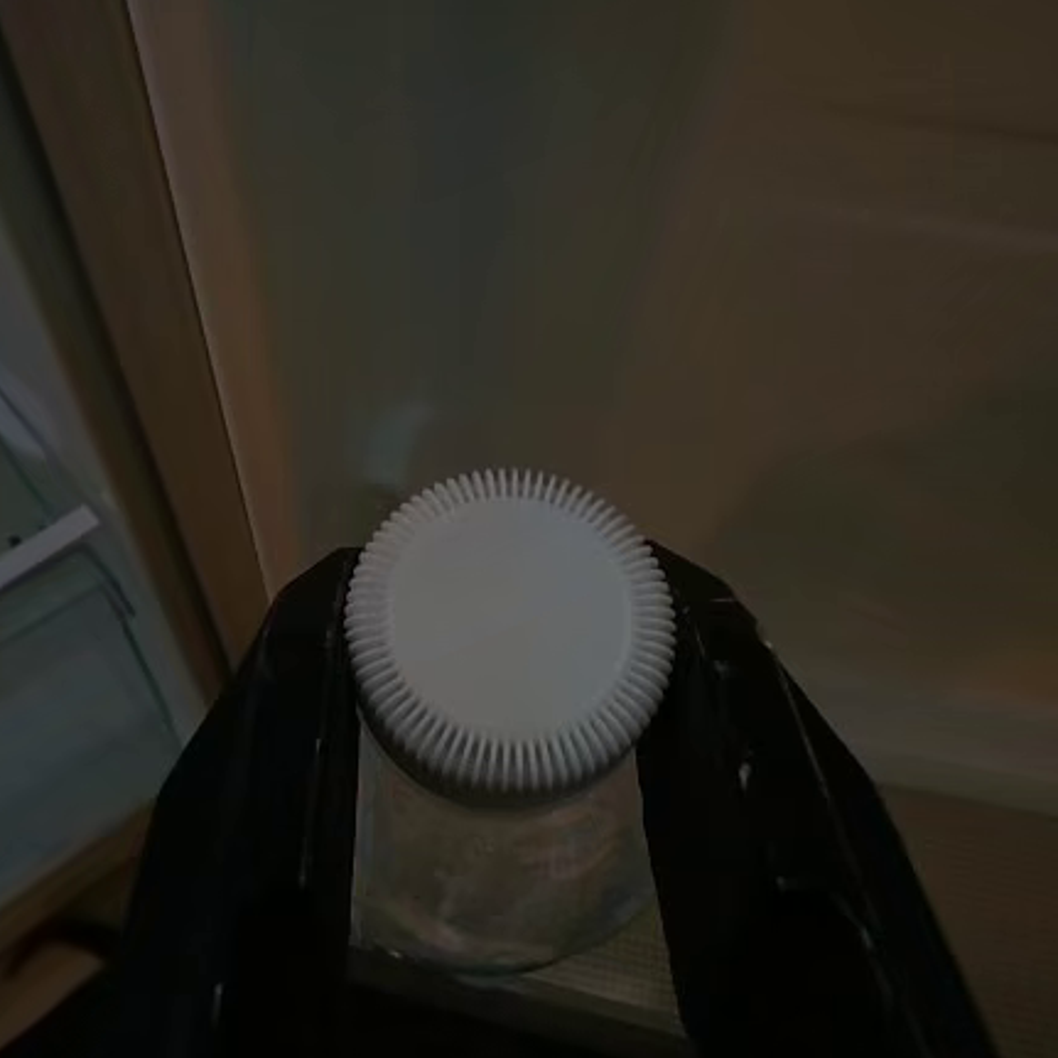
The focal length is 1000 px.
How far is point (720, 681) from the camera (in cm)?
7.8
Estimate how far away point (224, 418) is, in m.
0.239
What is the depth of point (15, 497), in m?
0.444
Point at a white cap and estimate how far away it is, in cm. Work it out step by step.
Pixel: (509, 600)
Edges: (347, 635), (673, 635)
Size in pixels = 673 - 347 = 326 px
Real size: about 2.8 cm
Depth = focal length * real size / size in pixels = 1000 * 2.8 / 326 = 8.6 cm
